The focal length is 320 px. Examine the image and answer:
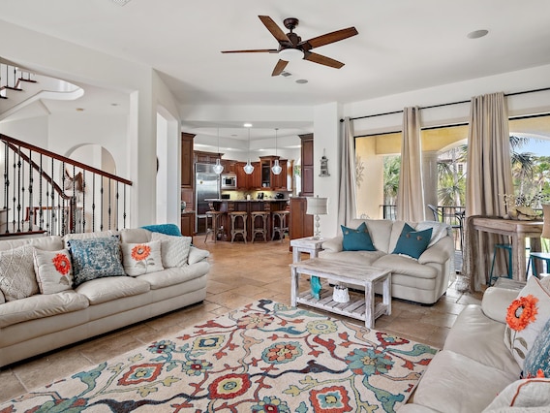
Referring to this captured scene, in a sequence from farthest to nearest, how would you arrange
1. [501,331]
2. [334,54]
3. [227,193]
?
[227,193] → [334,54] → [501,331]

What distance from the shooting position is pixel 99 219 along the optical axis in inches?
322

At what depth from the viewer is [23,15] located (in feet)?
10.8

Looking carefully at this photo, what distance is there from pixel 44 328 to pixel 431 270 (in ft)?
12.0

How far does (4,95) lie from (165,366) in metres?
5.37

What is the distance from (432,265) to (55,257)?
3.81 meters

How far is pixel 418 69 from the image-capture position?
179 inches

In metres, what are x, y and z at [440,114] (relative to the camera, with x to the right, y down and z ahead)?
(2.69, -1.49, 5.26)

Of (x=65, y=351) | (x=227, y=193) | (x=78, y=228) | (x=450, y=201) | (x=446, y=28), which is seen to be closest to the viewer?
(x=65, y=351)

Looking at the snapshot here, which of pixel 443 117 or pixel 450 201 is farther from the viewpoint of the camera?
pixel 450 201

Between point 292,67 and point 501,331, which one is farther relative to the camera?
point 292,67

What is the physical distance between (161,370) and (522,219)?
4.20 m

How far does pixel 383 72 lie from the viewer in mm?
4658

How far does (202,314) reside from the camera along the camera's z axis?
3390 mm

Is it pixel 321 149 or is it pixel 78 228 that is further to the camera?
pixel 321 149

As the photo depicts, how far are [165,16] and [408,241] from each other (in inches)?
148

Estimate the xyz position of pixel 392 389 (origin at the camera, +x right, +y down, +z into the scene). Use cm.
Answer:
(75, 116, 206)

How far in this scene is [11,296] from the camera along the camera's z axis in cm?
247

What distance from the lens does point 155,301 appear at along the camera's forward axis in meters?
3.21

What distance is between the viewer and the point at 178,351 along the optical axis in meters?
2.57

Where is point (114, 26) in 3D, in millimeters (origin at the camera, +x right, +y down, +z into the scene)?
(-1712, -1921, 3480)

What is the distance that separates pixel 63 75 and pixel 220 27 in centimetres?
206

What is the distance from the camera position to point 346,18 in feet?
10.7
